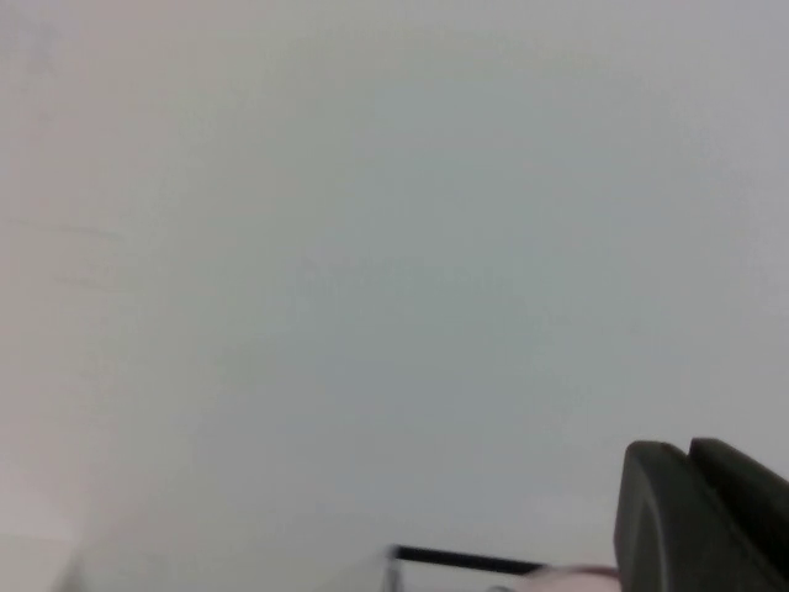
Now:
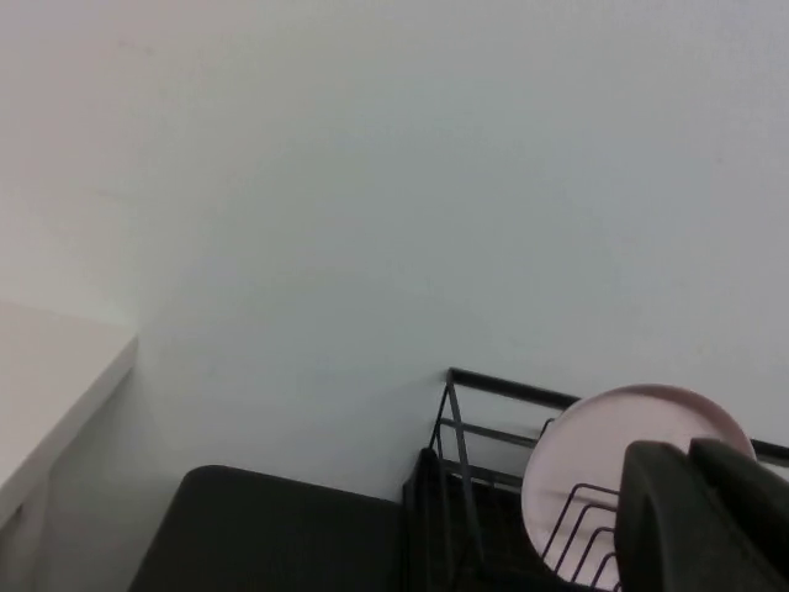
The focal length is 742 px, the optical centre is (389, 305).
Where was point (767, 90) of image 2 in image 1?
[676, 263]
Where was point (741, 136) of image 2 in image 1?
[658, 306]
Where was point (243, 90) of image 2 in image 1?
[181, 314]
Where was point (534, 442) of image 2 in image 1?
out of view
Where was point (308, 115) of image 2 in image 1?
[246, 329]
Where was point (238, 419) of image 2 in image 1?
out of view
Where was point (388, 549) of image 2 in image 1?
out of view
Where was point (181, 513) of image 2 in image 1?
out of view
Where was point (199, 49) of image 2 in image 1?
[135, 284]
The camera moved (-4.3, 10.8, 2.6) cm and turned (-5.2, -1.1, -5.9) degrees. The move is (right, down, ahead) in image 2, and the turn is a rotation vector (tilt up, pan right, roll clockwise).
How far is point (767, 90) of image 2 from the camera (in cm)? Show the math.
Match in image 1: (676, 263)
Lens distortion: small
With the camera's turn undone = (676, 263) rotated by (5.2, 1.1, 5.9) degrees = (701, 226)
Parallax in y = 226 - 90 = 136 px
Pixels from centre = 226 - 305 = -79 px
Depth = (focal length × move down - pixels from centre × move ahead) / parallax = (742 × 10.8 - (-79) × 2.6) / 136 = (8013.6 - (-205.4)) / 136 = 8219 / 136 = 60.4 cm
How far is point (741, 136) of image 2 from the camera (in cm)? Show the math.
Match in image 1: (658, 306)
Lens distortion: small
With the camera's turn undone = (658, 306) rotated by (5.2, 1.1, 5.9) degrees = (677, 267)
Parallax in y = 267 - 136 = 131 px
Pixels from centre = 267 - 305 = -38 px
Depth = (focal length × move down - pixels from centre × move ahead) / parallax = (742 × 10.8 - (-38) × 2.6) / 131 = (8013.6 - (-98.8)) / 131 = 8112.4 / 131 = 61.9 cm
